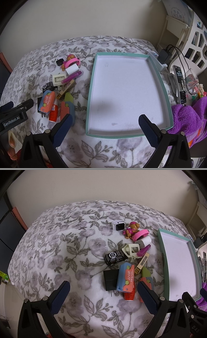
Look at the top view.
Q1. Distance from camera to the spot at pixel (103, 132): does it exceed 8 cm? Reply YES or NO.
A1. YES

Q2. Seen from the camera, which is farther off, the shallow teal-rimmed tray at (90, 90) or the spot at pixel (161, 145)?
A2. The shallow teal-rimmed tray at (90, 90) sits farther back.

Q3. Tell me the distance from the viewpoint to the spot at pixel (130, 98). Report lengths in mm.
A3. 221 mm.

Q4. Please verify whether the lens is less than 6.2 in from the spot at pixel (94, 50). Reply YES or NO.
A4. NO

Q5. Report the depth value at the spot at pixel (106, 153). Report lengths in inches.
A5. It's about 6.0 in away.

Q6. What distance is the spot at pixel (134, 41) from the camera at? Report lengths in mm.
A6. Depth: 408 mm.

